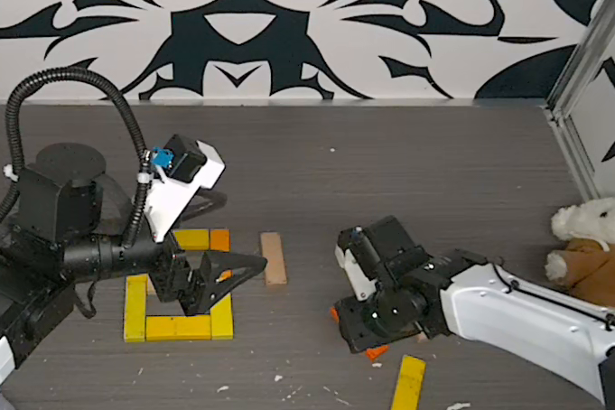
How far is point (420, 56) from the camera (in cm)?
120.6
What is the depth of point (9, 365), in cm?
51.5
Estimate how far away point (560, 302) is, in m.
0.568
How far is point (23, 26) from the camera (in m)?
1.142
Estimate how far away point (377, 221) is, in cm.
75.1
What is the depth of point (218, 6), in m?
1.122
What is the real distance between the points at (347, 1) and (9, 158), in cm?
75.5
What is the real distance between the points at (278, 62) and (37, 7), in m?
0.424
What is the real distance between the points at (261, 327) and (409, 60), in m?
0.560
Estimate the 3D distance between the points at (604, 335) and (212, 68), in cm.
83.2
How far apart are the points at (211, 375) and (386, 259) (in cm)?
31.8
